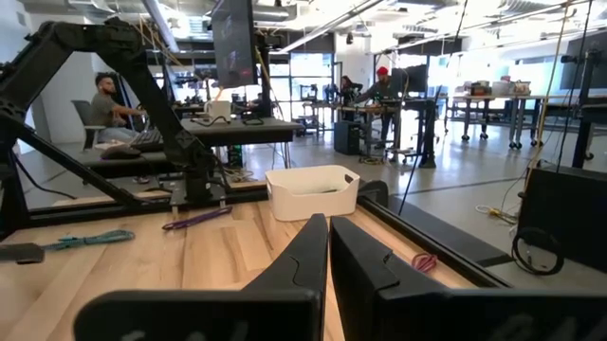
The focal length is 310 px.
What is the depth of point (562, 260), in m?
1.82
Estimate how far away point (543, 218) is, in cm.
198.5
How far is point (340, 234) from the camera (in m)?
0.09
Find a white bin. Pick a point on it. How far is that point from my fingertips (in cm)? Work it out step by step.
Where the fingertips would meet: pixel (331, 224), depth ≈ 10.9 cm
White bin: pixel (308, 200), depth ≈ 64.0 cm
Forward = object depth - fingertip depth = 64.0 - 10.9 = 53.1 cm
Right of the fingertips ≈ 0.5 cm
Down from the fingertips ≈ 3.9 cm
Distance = √(forward² + right² + down²) = √(53.1² + 0.5² + 3.9²) = 53.2 cm
